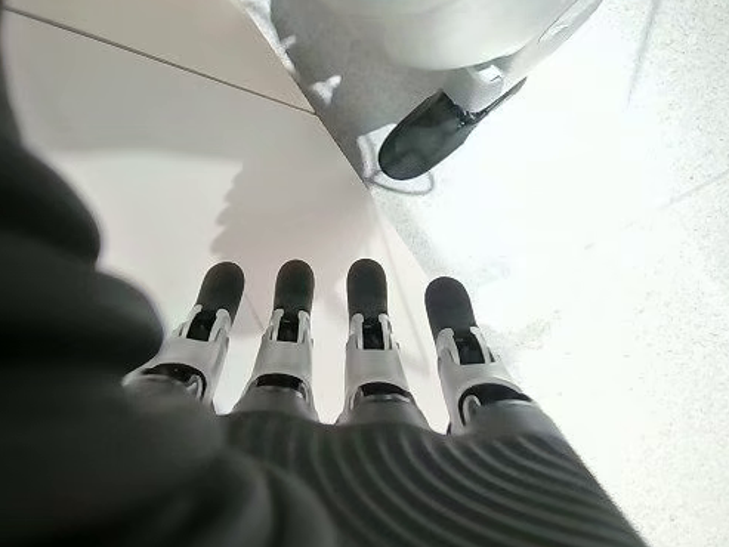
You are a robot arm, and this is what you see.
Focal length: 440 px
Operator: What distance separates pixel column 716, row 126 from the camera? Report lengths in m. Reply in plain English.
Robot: Estimated at 0.499 meters.
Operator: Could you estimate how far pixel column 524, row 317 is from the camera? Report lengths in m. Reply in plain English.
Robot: The camera is 0.572 meters from pixel column 524, row 317.
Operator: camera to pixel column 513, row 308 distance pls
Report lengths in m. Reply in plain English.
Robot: Pixel column 513, row 308 sits about 0.571 meters away.
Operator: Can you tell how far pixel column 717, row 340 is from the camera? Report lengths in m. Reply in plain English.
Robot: It's about 0.545 meters away.
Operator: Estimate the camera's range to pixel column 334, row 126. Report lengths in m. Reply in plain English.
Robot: It's roughly 0.543 meters from the lens.
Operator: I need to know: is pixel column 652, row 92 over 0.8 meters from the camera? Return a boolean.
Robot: false
